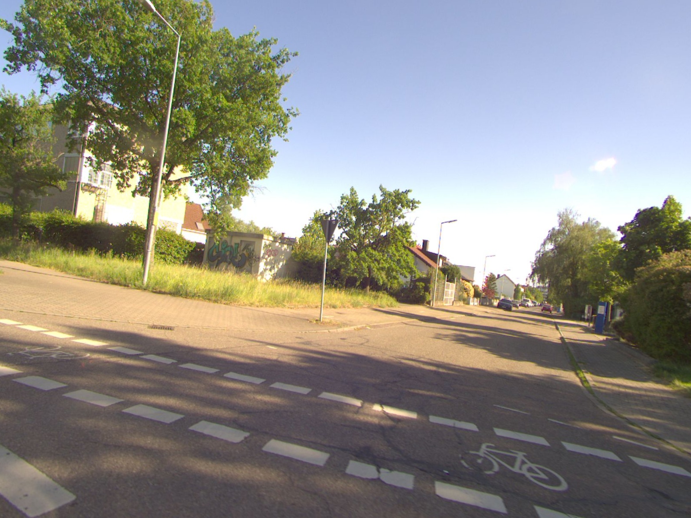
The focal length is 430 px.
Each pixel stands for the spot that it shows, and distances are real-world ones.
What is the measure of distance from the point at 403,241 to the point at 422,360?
1654 cm

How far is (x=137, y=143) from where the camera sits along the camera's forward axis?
18.6m

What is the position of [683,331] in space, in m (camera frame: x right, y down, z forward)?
(9.53, 1.98, 12.20)

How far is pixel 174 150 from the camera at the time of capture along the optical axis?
1657cm

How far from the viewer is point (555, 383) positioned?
335 inches

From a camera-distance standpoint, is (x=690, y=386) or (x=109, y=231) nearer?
(x=690, y=386)

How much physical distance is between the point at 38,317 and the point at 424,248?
57.7 meters

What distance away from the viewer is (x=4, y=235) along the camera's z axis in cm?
2403

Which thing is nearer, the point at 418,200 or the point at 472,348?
the point at 472,348

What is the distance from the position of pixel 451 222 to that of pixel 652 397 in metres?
26.6

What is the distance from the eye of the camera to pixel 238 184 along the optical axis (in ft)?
68.4

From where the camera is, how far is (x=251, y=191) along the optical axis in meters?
21.1

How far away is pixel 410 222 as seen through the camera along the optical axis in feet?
89.0

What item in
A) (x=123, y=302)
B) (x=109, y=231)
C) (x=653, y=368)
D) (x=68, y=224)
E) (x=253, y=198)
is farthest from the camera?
(x=68, y=224)

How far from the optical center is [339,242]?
90.7ft

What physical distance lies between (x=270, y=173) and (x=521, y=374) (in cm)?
1685

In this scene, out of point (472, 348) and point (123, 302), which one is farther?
point (472, 348)

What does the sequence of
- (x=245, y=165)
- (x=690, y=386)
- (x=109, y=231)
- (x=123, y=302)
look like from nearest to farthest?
(x=690, y=386) < (x=123, y=302) < (x=245, y=165) < (x=109, y=231)

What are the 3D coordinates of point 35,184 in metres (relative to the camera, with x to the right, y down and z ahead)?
(-17.99, -4.17, 24.37)

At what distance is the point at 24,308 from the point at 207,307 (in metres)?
4.44

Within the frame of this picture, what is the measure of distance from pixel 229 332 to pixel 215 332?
0.39 metres

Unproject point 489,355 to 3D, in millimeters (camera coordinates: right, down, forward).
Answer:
(3732, 2409, 11102)

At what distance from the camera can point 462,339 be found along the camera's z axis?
13709mm
